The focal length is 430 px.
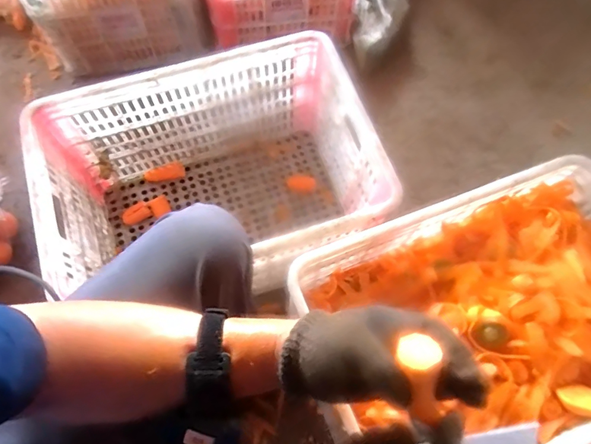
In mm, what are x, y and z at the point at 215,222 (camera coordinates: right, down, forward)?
(-83, 1, 446)

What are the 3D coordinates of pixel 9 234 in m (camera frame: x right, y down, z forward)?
(-0.523, 0.022, 0.782)

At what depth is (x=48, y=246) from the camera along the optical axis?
1.913 ft

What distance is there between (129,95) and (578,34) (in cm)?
125.4

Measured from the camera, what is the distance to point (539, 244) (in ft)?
2.09

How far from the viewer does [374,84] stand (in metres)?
1.05

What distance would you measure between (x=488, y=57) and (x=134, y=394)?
120.5cm

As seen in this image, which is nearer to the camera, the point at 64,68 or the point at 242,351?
the point at 242,351

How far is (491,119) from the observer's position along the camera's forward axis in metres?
1.08

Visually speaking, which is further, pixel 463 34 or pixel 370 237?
pixel 463 34

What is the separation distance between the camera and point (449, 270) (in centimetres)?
63.1

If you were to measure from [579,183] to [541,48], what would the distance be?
0.72m

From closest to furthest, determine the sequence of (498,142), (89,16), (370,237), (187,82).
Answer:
1. (370,237)
2. (187,82)
3. (89,16)
4. (498,142)

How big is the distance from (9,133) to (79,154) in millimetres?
312

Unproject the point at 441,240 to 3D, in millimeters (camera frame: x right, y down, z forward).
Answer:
(238, 29, 697)

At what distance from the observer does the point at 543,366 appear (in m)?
0.59

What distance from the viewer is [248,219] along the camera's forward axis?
0.88 meters

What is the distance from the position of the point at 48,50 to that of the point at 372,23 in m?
0.80

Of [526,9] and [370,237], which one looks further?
[526,9]

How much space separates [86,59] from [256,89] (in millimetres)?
471

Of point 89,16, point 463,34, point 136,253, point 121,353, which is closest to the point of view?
point 121,353

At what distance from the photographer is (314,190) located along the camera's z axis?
0.93 meters

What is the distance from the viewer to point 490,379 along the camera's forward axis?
589mm
